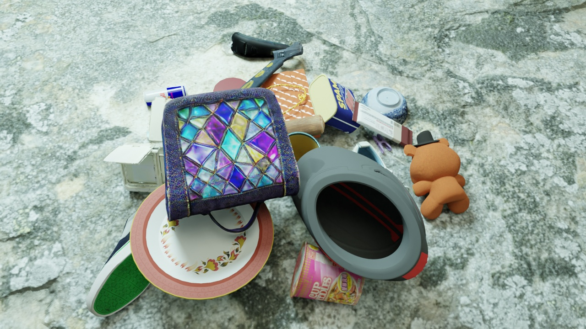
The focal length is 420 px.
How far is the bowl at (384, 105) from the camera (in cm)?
96.0
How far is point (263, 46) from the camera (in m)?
1.02
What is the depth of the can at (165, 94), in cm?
94.6
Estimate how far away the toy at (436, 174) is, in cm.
83.5
